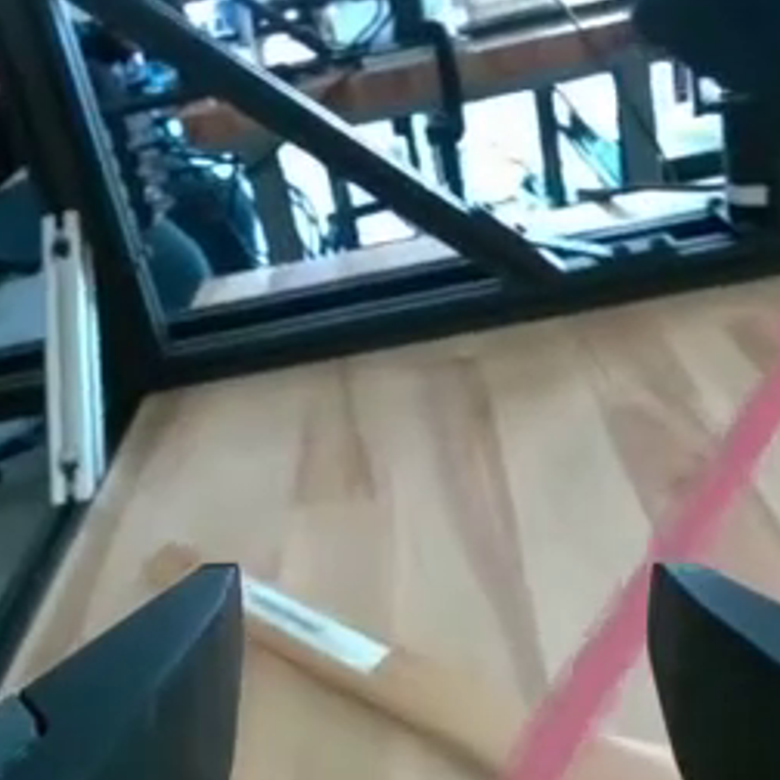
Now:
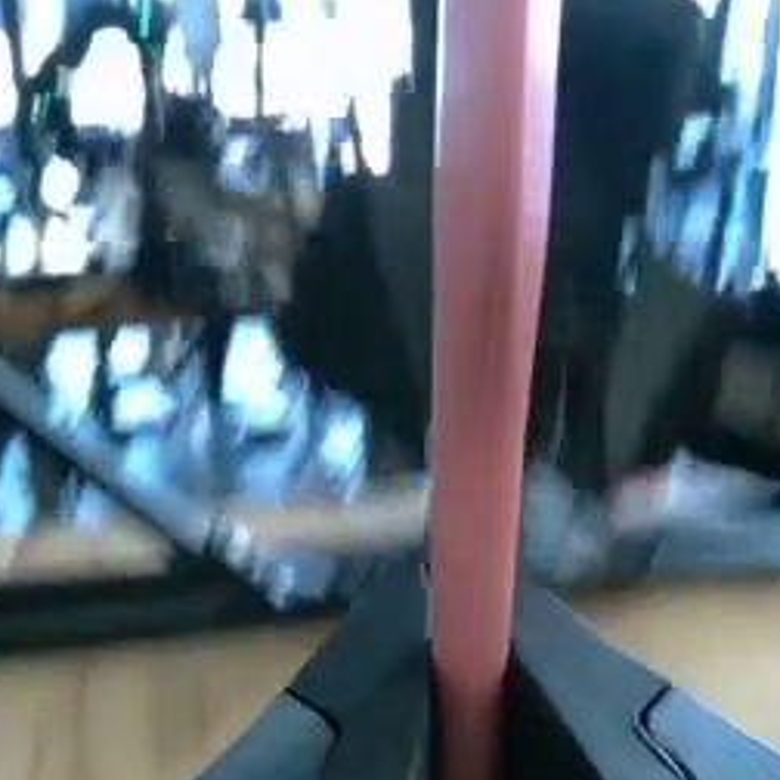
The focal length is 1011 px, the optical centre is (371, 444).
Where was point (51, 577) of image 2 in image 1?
[308, 287]
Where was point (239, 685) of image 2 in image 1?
[515, 367]
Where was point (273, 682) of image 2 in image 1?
[553, 360]
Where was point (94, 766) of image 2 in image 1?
[368, 448]
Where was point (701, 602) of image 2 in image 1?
out of view
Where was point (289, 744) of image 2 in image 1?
on the gripper
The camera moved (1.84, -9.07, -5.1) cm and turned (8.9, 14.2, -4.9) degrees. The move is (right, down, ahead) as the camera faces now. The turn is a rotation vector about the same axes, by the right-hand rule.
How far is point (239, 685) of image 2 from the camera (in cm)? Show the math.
Same point in image 1: (515, 367)
Lens distortion: small
Corrected for the turn = (515, 367) rotated by (-8.9, -14.2, 4.9) degrees = (262, 527)
Parallax in y = 527 − 685 = -158 px
Pixels from centre = 527 − 444 = 83 px
Depth = (focal length × move down − pixels from centre × move ahead) / parallax = (1011 × (-9.07) − 83 × (-5.1)) / (-158) = (-9169.77 − (-423.3)) / (-158) = -8746.47 / (-158) = 55.4 cm
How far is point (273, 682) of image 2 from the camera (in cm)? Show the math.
Same point in image 1: (553, 360)
Lens distortion: small
Corrected for the turn = (553, 360) rotated by (-8.9, -14.2, 4.9) degrees = (300, 523)
Parallax in y = 523 − 682 = -159 px
Pixels from centre = 523 − 444 = 79 px
Depth = (focal length × move down − pixels from centre × move ahead) / parallax = (1011 × (-9.07) − 79 × (-5.1)) / (-159) = (-9169.77 − (-402.9)) / (-159) = -8766.87 / (-159) = 55.1 cm
